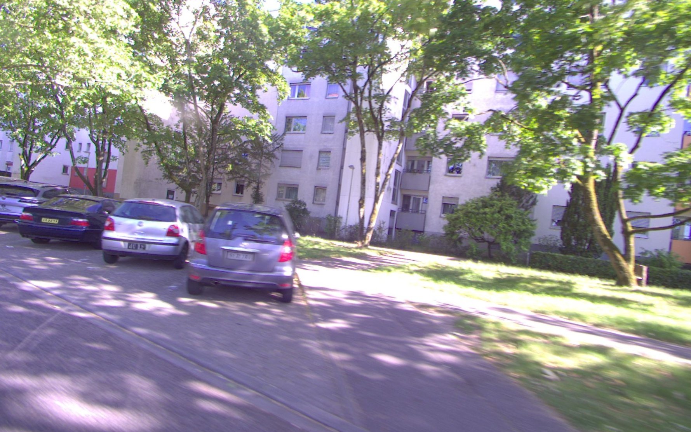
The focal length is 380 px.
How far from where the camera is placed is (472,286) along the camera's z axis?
34.1ft

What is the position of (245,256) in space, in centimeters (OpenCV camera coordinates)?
(-159, 62, 613)

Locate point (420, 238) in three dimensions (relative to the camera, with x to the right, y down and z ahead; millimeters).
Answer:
(4840, 1412, 24576)

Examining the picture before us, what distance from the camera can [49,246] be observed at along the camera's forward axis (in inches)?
381

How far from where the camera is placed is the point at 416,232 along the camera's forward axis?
27.6 m

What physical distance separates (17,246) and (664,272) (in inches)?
909

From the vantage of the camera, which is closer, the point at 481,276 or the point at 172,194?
the point at 481,276

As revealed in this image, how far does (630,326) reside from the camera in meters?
7.34

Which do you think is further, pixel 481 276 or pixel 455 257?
pixel 455 257

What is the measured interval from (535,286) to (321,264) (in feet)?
21.6

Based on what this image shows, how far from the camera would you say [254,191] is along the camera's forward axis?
33954 mm

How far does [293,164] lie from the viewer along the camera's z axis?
32.3 m

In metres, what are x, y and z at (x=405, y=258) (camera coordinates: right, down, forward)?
(2.61, 1.76, 16.40)

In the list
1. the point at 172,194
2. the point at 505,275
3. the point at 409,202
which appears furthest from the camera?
the point at 172,194

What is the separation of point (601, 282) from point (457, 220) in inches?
309

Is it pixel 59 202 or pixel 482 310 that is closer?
pixel 482 310

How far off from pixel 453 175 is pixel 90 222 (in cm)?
2175

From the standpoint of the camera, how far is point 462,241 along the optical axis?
23.5 meters

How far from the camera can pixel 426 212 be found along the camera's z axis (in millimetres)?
26866

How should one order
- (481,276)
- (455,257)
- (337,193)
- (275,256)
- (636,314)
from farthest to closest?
(337,193) → (455,257) → (481,276) → (636,314) → (275,256)

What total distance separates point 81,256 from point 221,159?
75.4ft

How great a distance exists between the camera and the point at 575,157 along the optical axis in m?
9.23

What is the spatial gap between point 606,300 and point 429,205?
16688mm
